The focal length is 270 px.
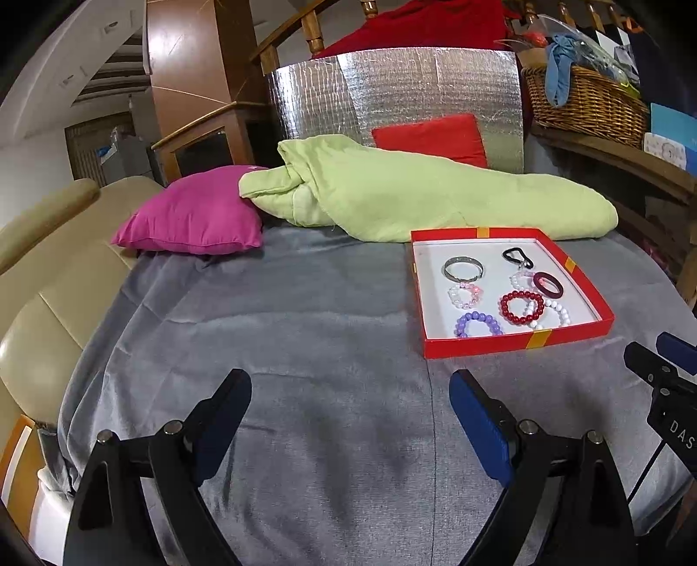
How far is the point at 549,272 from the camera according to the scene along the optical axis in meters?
0.34

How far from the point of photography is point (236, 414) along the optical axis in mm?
92

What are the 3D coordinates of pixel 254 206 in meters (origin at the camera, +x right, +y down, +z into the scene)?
(-0.214, -0.213, 0.562)

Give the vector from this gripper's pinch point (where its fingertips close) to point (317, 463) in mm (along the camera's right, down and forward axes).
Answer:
(-26, 111, 73)

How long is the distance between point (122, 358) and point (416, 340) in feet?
1.68

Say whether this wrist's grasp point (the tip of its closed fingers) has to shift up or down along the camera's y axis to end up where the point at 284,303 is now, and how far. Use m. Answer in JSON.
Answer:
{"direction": "up", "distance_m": 0.027}

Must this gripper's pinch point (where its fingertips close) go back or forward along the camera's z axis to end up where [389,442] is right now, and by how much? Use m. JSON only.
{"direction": "forward", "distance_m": 0.080}

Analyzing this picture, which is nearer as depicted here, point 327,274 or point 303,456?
point 303,456

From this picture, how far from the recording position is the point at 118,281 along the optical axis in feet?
1.56

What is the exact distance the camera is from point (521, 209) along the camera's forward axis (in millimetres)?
420

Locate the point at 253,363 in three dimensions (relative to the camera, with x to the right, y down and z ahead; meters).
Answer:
(-0.119, 0.082, 0.316)

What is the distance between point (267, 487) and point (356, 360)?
6.64 inches

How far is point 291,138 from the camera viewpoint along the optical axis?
0.95 m

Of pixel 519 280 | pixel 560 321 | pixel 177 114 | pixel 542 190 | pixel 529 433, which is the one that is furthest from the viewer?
pixel 177 114

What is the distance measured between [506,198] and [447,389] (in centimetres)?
40.6

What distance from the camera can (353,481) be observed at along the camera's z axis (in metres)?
0.19

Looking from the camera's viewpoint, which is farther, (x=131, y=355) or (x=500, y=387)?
(x=131, y=355)

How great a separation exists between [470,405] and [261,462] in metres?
0.21

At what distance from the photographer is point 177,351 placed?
0.36 m

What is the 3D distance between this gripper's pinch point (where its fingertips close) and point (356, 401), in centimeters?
13.8

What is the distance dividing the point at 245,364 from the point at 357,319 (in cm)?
15.8

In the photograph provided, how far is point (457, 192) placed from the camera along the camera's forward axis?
1.482 ft

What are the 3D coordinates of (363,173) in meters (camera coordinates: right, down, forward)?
(0.030, -0.241, 0.474)

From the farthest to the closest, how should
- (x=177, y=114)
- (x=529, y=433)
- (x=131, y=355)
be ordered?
(x=177, y=114) > (x=131, y=355) > (x=529, y=433)

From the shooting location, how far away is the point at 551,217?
40.0 cm

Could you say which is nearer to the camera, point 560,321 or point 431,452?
point 431,452

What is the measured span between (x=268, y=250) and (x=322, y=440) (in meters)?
0.48
